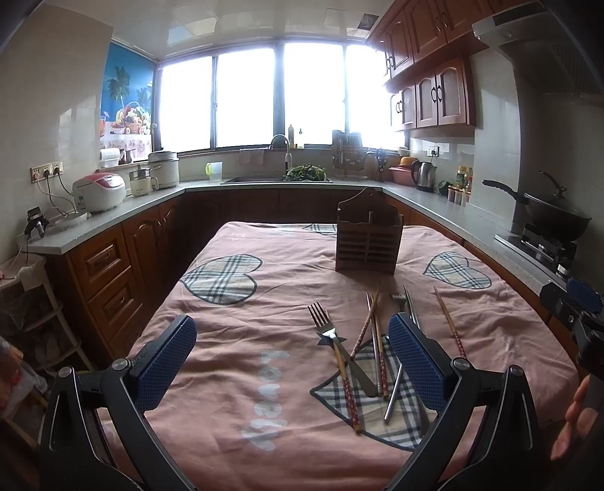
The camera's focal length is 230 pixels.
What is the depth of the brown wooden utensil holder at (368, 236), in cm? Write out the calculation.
Physical span ≈ 19.1 cm
Edge pixels: (365, 270), (371, 187)
Span in pixels = sqrt((371 - 365)^2 + (270 - 187)^2) = 83 px
Distance = focal length * physical span / span in pixels = 230 * 19.1 / 83 = 52.9 cm
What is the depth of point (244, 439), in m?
0.17
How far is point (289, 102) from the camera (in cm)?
197.0
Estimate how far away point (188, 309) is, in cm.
37.7
